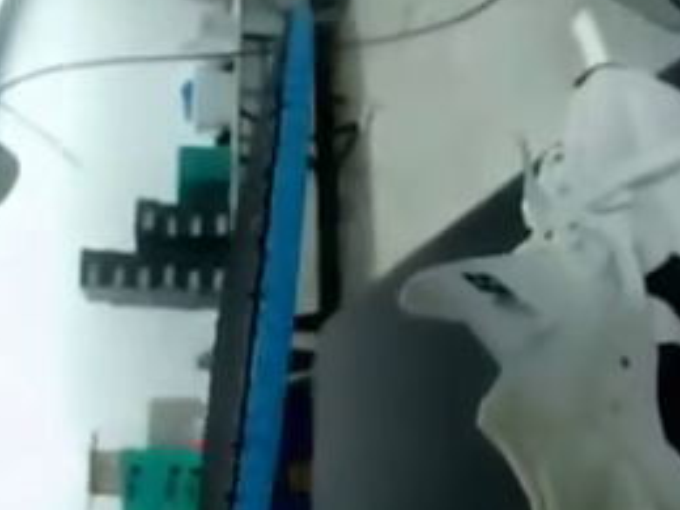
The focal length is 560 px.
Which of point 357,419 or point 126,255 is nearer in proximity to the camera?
point 357,419

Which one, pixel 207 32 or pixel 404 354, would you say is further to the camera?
pixel 207 32

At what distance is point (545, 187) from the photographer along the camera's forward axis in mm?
232

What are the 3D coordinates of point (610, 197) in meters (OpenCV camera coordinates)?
(0.113, -0.030, 0.212)

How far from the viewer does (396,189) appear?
2678 mm

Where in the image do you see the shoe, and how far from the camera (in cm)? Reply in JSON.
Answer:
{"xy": [652, 451], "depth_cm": 15.0}

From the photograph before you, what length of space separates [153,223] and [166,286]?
35.1cm

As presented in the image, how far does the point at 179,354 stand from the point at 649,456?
3.086 metres

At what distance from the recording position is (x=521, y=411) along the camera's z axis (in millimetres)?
200

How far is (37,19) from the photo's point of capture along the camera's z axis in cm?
337.9

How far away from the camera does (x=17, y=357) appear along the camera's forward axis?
2745 millimetres

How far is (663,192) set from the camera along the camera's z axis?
0.664 feet

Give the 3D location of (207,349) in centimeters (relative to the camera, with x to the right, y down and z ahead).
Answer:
(-75.7, 53.5, 308.0)

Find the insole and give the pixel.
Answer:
(255, 343)

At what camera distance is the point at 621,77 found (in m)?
0.236

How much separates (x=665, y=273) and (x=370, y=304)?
20.98 inches

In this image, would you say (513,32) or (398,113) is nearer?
(513,32)

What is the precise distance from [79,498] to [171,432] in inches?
26.18

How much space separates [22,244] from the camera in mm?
2925
